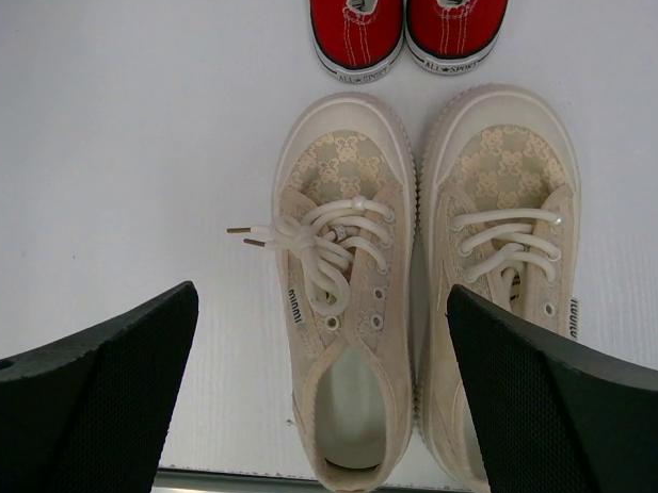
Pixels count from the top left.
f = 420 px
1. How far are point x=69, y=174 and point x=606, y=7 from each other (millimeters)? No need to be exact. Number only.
415
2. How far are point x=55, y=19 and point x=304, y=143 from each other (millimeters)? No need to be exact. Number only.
260
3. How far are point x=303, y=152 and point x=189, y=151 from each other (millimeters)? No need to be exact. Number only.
114
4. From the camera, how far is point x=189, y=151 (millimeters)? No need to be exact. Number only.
321
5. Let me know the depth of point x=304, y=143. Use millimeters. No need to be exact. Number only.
256
